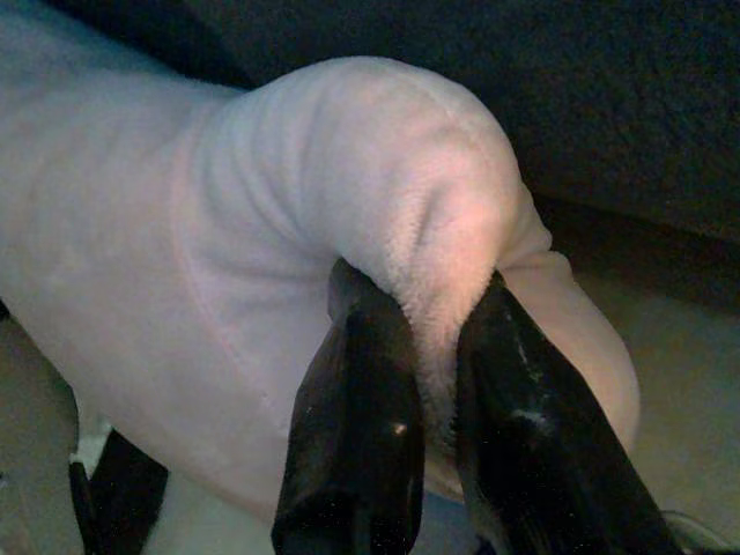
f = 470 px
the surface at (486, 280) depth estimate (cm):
7.3
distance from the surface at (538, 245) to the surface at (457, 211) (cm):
5.3
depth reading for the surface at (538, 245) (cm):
11.8
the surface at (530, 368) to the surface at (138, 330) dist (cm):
12.5
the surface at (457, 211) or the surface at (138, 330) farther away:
surface at (138, 330)
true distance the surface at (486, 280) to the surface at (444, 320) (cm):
0.9
